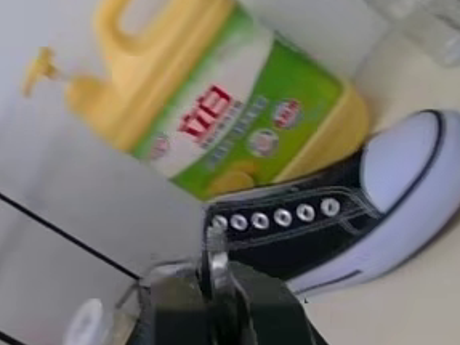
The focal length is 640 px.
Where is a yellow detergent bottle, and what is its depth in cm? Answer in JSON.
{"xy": [209, 98], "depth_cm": 47.4}
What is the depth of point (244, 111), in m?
0.477
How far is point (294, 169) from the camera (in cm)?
49.1
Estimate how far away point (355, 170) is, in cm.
38.9
